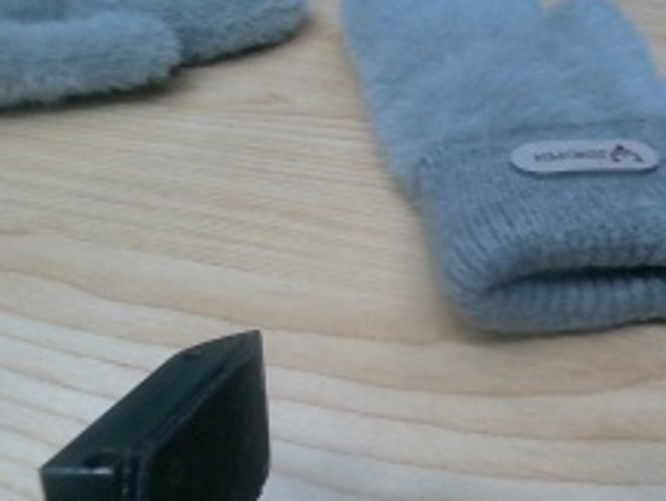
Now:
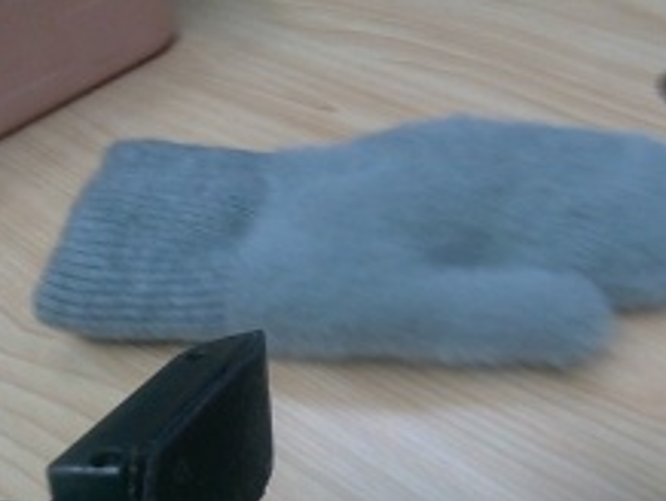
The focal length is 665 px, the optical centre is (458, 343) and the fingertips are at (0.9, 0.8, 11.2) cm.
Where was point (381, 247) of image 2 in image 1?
out of view
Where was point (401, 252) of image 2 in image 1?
out of view
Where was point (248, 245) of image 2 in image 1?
out of view
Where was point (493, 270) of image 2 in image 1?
[67, 19]
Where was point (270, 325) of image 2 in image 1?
out of view
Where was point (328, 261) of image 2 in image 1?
out of view
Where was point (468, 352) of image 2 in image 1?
[52, 75]
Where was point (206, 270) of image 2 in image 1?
out of view
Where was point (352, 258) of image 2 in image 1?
out of view
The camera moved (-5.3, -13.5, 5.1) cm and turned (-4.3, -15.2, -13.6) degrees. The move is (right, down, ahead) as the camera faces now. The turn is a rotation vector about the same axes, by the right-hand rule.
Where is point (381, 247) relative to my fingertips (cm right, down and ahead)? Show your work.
In image 1: out of view, so can't triangulate
Estimated depth ≈ 19.8 cm
Right of the camera = (x - centre x) · depth / focal length = (381 - 458) · 19.8 / 665 = -2.3 cm
Down from the camera = (y - centre y) · depth / focal length = (247 - 343) · 19.8 / 665 = -2.9 cm
Offset = (right, down, depth) - fingertips = (-2.3, -2.9, 19.8) - (0.9, 0.8, 11.2) = (-3.2, -3.7, 8.6) cm
Would the fingertips close on that exact spot? no
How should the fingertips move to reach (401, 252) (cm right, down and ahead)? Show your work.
In image 1: out of view, so can't triangulate
Estimated depth ≈ 19.8 cm
Right of the camera = (x - centre x) · depth / focal length = (401 - 458) · 19.8 / 665 = -1.7 cm
Down from the camera = (y - centre y) · depth / focal length = (252 - 343) · 19.8 / 665 = -2.7 cm
Offset = (right, down, depth) - fingertips = (-1.7, -2.7, 19.8) - (0.9, 0.8, 11.2) = (-2.6, -3.5, 8.6) cm
Would the fingertips close on that exact spot? no
